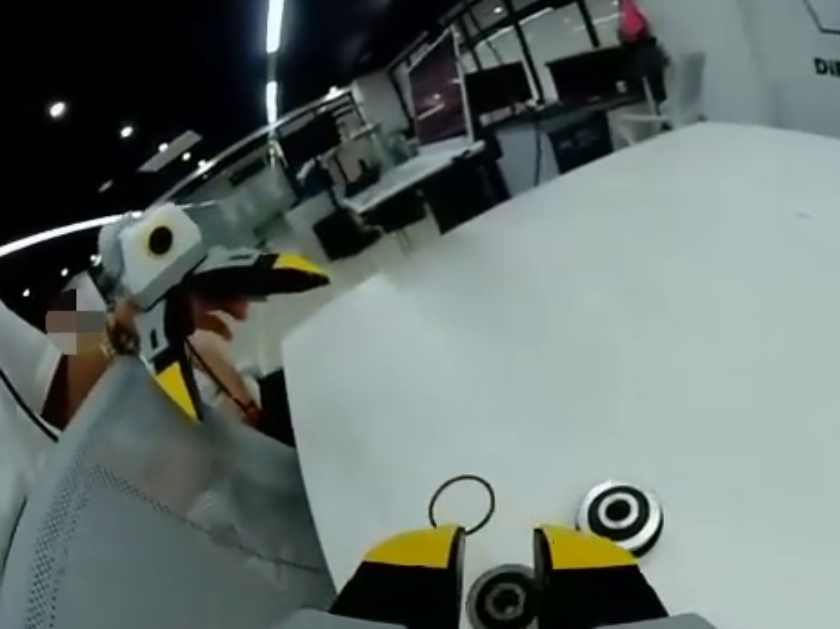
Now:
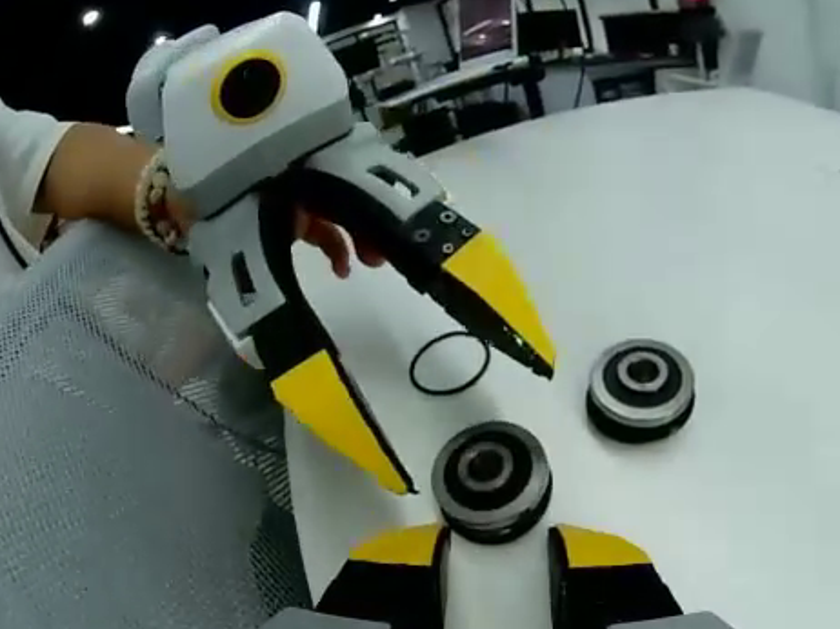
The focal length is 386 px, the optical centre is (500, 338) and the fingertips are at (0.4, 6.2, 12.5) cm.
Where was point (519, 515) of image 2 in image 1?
out of view
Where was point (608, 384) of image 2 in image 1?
[591, 523]
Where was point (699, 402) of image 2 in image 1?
[668, 516]
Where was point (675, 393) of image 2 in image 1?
[644, 525]
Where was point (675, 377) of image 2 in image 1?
[644, 512]
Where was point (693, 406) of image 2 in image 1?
[662, 526]
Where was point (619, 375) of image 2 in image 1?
[599, 517]
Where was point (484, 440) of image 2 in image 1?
[502, 581]
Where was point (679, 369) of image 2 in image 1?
[647, 503]
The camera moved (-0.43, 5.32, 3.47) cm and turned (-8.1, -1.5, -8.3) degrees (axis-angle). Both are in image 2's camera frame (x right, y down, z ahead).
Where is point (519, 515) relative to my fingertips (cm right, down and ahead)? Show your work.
In image 1: out of view, so can't triangulate
Estimated depth ~ 11.2 cm
Right of the camera ~ 0.6 cm
Down from the camera ~ 5.6 cm
From the fingertips = (right, down, depth) - fingertips = (0.6, 5.6, 11.2) - (0.4, 6.2, 12.5) = (0.2, -0.6, -1.3) cm
Between the fingers? yes
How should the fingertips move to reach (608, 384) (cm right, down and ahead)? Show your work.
In image 1: (591, 523)
Lens distortion: too large to triangulate
Estimated depth ~ 14.2 cm
Right of the camera = (x - centre x) * depth / focal length = (608 - 500) * 14.2 / 386 = 4.0 cm
Down from the camera = (y - centre y) * depth / focal length = (384 - 338) * 14.2 / 386 = 1.7 cm
From the fingertips = (right, down, depth) - fingertips = (4.0, 1.7, 14.2) - (0.4, 6.2, 12.5) = (3.6, -4.5, 1.7) cm
Between the fingers? no
